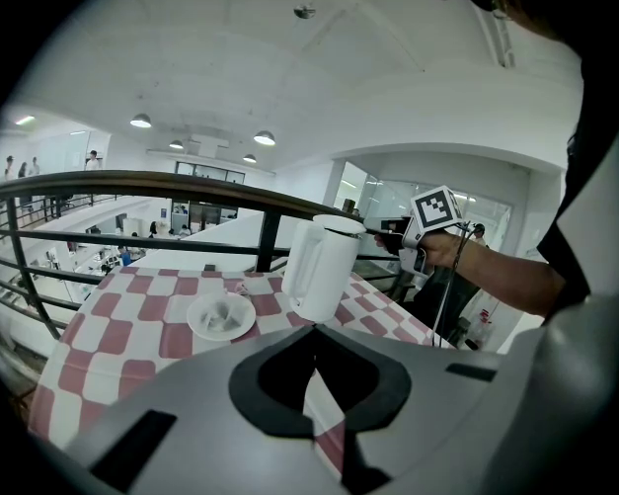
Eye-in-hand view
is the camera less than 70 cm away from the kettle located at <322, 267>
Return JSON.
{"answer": true}
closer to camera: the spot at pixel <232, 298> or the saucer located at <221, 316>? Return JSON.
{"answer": "saucer located at <221, 316>"}
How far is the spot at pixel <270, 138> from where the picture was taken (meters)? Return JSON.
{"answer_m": 2.998}
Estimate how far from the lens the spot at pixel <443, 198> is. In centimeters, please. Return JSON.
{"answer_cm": 18.6}
